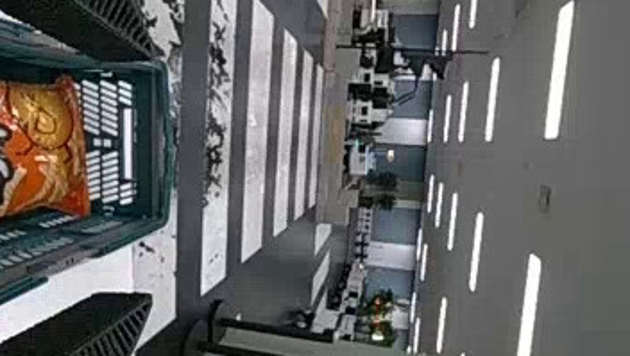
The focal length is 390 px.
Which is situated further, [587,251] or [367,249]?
[367,249]

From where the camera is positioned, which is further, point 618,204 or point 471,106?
point 471,106

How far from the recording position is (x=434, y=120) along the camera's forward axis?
13.649m

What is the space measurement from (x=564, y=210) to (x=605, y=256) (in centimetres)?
71.8

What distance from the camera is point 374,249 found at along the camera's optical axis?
15.529 m

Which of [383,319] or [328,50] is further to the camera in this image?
[383,319]

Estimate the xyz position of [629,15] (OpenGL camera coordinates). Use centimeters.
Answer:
(216.3, 112.6, -273.2)

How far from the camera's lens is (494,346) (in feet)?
16.189

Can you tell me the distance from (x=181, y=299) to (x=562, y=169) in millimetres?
3350

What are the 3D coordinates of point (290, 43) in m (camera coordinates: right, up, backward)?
(-0.269, 1.483, -4.265)

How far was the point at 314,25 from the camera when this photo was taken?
5354 mm

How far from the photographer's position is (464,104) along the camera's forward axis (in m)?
8.367

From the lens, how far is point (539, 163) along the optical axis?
4.049m

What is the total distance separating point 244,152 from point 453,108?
7763 mm

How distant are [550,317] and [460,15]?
26.284 feet

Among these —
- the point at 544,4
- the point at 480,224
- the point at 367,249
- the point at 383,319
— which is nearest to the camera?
the point at 544,4

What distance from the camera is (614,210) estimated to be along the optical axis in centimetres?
268.5

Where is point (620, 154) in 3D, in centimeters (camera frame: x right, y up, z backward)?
(206.1, 15.8, -267.7)

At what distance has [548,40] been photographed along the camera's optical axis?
4.099m

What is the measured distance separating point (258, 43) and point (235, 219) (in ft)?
4.907

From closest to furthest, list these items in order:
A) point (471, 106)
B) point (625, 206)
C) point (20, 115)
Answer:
point (20, 115)
point (625, 206)
point (471, 106)

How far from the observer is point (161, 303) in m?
2.147

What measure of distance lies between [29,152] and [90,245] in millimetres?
115
